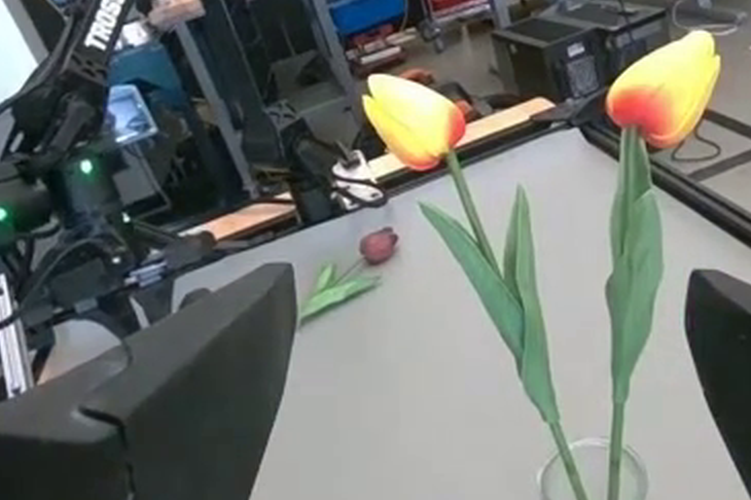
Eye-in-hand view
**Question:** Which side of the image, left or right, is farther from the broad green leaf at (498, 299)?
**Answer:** left

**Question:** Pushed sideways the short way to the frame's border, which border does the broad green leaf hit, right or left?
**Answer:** right

